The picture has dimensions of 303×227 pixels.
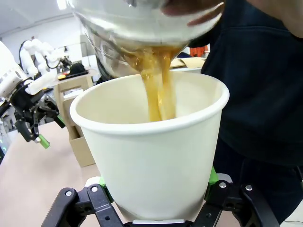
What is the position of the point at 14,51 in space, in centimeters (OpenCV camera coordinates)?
(-472.5, -224.8, 424.9)

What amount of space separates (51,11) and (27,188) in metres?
5.355

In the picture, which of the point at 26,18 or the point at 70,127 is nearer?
the point at 70,127

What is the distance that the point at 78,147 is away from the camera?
1.358 feet

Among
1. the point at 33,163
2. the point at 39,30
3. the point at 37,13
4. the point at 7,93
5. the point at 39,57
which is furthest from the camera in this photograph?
the point at 39,30

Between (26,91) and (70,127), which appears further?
(70,127)

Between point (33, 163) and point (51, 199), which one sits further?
point (33, 163)

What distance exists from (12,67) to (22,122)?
143 mm

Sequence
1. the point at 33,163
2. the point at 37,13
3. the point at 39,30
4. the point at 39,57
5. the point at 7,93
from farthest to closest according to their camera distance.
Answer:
the point at 39,30 → the point at 37,13 → the point at 39,57 → the point at 33,163 → the point at 7,93

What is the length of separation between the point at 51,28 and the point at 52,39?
16.04 inches

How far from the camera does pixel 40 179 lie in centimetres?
39.2

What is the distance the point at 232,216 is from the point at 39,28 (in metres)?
6.601

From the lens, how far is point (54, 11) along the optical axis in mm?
3839

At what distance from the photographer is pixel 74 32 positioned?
5071mm

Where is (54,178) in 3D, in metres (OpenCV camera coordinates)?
(-0.265, 0.168, 0.398)

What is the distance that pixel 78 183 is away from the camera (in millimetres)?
382

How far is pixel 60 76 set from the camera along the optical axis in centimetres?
186.7

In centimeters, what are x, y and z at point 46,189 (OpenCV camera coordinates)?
(-27.2, 18.7, 36.0)

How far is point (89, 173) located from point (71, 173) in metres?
0.056

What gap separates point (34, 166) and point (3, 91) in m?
0.264

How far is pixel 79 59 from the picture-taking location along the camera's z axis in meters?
5.417

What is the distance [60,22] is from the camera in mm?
4708

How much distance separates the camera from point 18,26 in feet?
12.120
